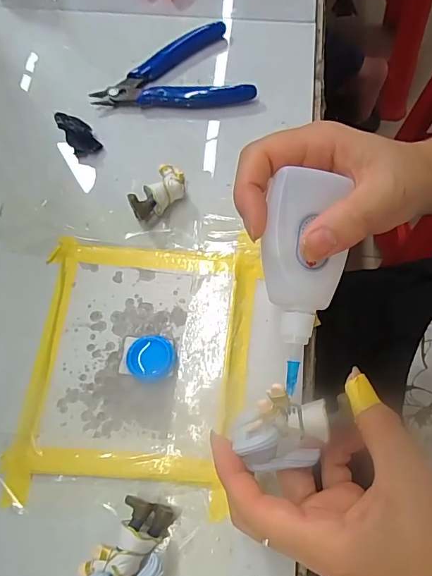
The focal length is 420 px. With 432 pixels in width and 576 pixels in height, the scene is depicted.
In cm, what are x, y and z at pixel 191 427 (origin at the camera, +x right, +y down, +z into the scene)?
(-1.3, 8.6, 24.6)

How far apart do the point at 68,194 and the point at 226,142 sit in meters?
0.125

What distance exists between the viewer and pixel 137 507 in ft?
0.707

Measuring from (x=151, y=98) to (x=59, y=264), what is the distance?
15.1cm

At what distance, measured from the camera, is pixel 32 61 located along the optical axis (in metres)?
0.388

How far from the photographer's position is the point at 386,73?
1.197 meters

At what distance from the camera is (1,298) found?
0.976 feet

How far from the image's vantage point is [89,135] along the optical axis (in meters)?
0.339

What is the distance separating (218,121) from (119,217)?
0.359 ft

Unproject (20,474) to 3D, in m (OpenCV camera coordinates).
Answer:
(-0.112, 0.111, 0.245)

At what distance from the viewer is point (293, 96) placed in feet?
1.172

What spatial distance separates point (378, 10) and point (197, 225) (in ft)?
5.314

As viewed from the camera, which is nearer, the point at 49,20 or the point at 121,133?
the point at 121,133

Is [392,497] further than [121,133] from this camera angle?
No

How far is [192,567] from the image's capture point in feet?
0.710

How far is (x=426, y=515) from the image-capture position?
0.505ft

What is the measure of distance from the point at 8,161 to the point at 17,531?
0.261 meters

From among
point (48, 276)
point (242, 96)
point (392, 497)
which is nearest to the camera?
point (392, 497)

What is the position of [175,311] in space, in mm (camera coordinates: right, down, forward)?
(-24, 18, 280)

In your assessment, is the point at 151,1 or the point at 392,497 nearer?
the point at 392,497

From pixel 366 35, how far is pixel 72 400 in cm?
174.5

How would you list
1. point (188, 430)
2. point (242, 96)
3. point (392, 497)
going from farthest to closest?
1. point (242, 96)
2. point (188, 430)
3. point (392, 497)

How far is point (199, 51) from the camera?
375mm
